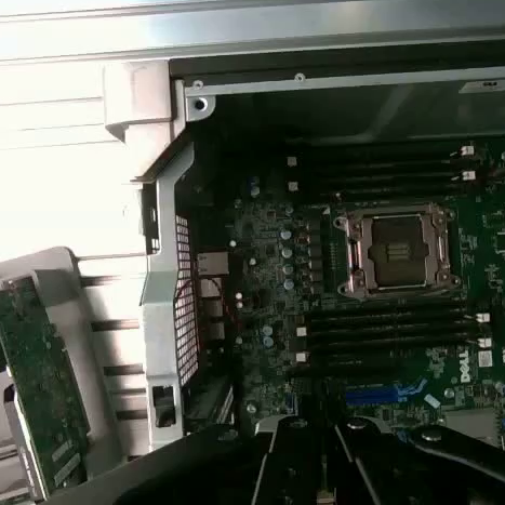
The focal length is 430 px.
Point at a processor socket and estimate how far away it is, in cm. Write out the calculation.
Pixel: (396, 244)
Edges: (347, 255), (446, 247)
Apparent size = √((446 − 347)² + (255 − 247)²) = 99 px
Actual size ≈ 8.3 cm
Distance = focal length × actual size / apparent size = 430 × 8.3 / 99 = 36.1 cm
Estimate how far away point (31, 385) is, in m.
0.301
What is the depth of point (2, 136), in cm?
37.4
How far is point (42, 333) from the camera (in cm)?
32.6
